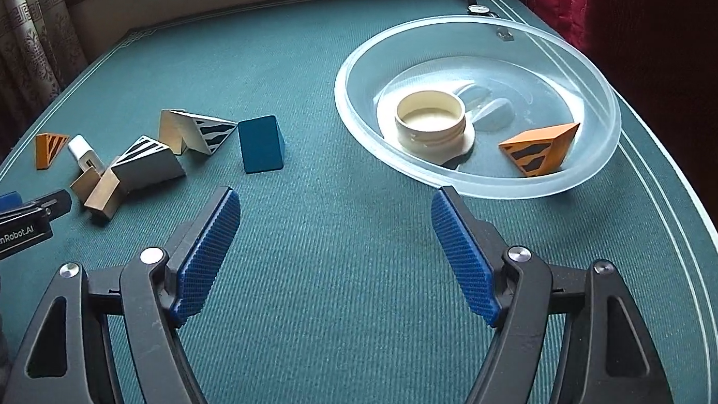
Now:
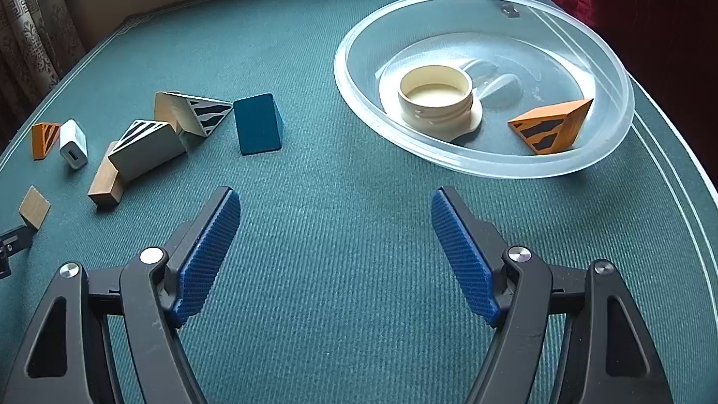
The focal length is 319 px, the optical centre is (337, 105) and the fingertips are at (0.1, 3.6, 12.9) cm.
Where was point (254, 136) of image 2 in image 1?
[257, 155]
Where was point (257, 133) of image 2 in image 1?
[261, 152]
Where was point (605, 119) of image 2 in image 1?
[593, 139]
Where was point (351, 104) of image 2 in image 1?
[350, 127]
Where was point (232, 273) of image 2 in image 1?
[237, 284]
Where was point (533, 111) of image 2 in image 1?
[523, 135]
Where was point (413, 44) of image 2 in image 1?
[410, 68]
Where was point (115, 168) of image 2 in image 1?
[116, 179]
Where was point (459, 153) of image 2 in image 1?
[451, 176]
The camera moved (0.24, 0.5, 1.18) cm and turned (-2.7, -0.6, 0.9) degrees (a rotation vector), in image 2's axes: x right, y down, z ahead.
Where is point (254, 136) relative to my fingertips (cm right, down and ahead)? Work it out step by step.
In image 1: (257, 155)
Lens distortion: small
With the camera's turn undone = (257, 155) rotated by (2.7, 0.6, -0.9) degrees = (262, 141)
Disparity in x = 262 - 254 = 8 px, too small to triangulate
Depth by eye ≈ 21.1 cm
Right of the camera ≈ -5.7 cm
Down from the camera ≈ 2.1 cm
From the fingertips = (right, down, depth) - fingertips = (-5.7, 2.1, 21.1) - (0.1, 3.6, 12.9) = (-5.8, -1.5, 8.2) cm
Would the fingertips close on that exact spot? no
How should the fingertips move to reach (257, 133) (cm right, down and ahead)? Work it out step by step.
In image 1: (261, 152)
Lens distortion: small
With the camera's turn undone = (261, 152) rotated by (2.7, 0.6, -0.9) degrees = (266, 138)
Disparity in x = 266 - 257 = 9 px, too small to triangulate
Depth by eye ≈ 21.1 cm
Right of the camera = (x - centre x) · depth / focal length = (257 - 337) · 21.1 / 319 = -5.3 cm
Down from the camera = (y - centre y) · depth / focal length = (133 - 105) · 21.1 / 319 = 1.9 cm
From the fingertips = (right, down, depth) - fingertips = (-5.3, 1.9, 21.1) - (0.1, 3.6, 12.9) = (-5.4, -1.7, 8.2) cm
Would the fingertips close on that exact spot? no
